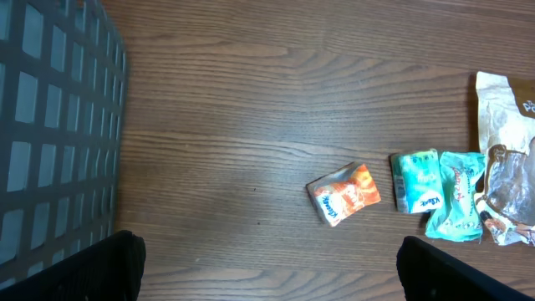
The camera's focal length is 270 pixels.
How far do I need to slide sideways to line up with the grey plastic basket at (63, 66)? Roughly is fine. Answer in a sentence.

It's 13 cm left.

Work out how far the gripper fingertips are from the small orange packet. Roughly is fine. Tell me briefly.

Looks like 24 cm.

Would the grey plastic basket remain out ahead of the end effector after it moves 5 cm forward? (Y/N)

Y

